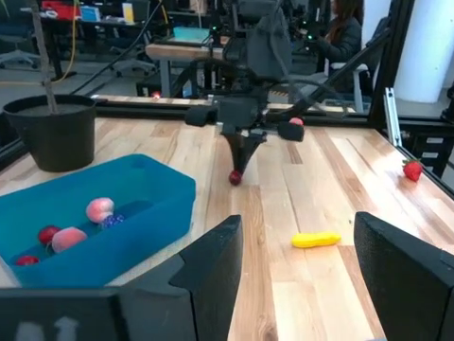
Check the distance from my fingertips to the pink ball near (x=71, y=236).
approximately 0.309 meters
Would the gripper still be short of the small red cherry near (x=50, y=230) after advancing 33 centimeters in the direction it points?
no
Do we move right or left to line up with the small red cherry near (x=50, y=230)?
left
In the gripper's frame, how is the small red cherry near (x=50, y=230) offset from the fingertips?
left 0.255 meters, down 0.120 meters and forward 0.200 meters
